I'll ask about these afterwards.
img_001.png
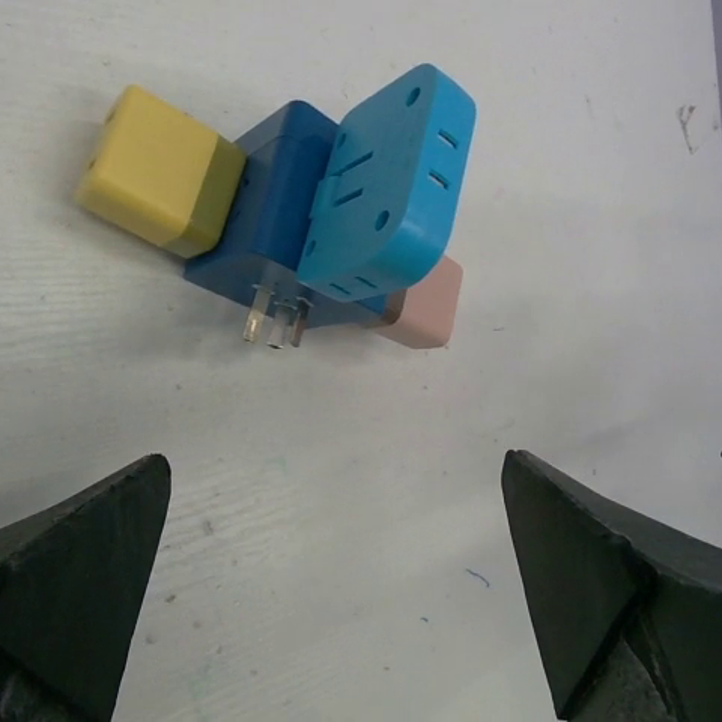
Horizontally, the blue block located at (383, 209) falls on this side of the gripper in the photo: right
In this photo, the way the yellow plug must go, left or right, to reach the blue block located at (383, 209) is right.
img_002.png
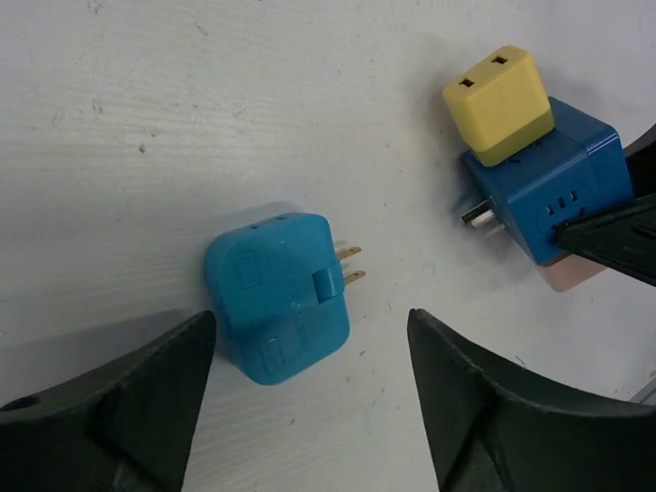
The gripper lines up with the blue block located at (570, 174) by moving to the right.
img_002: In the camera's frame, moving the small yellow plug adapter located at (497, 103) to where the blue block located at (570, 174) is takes 35 mm to the right, 37 mm down and 4 mm back.
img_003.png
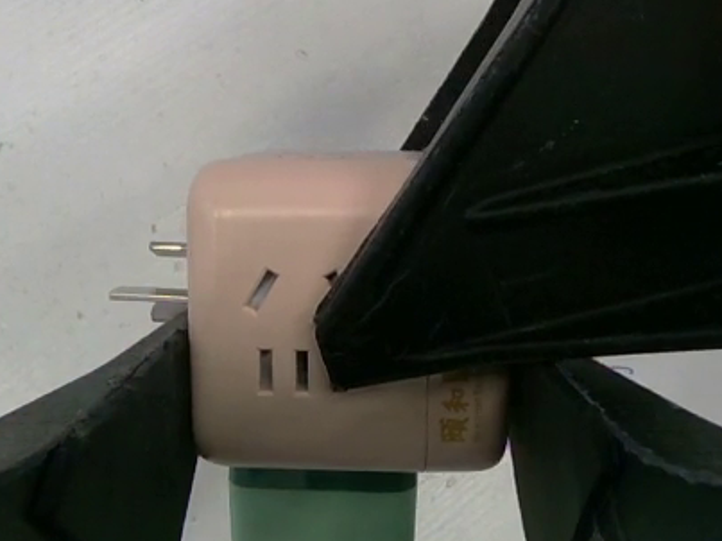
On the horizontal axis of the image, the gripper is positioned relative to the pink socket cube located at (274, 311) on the right.
